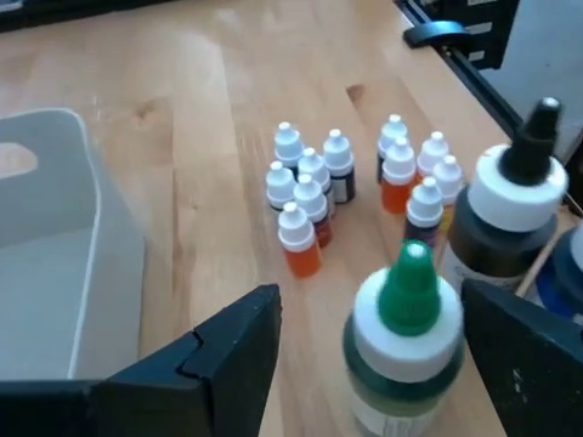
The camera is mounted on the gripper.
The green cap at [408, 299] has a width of 0.5 inches.
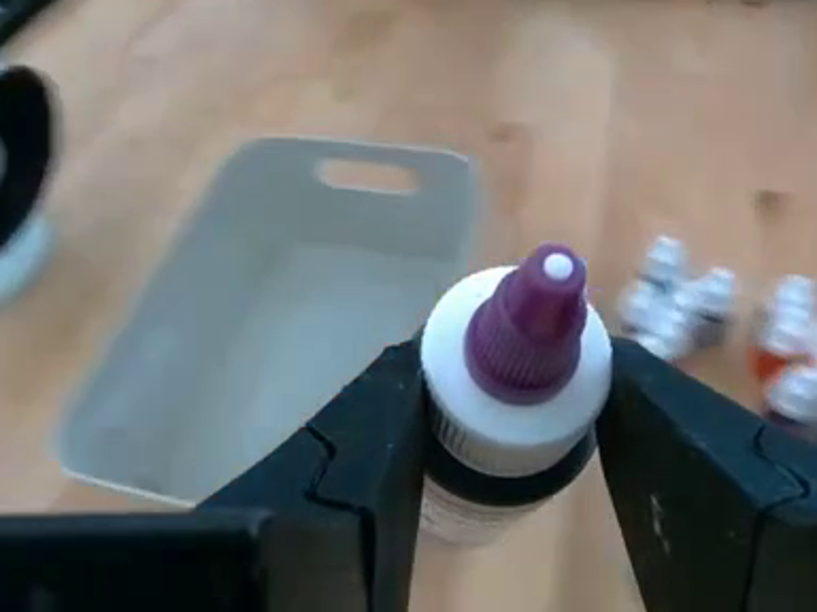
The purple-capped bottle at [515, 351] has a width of 0.9 inches.
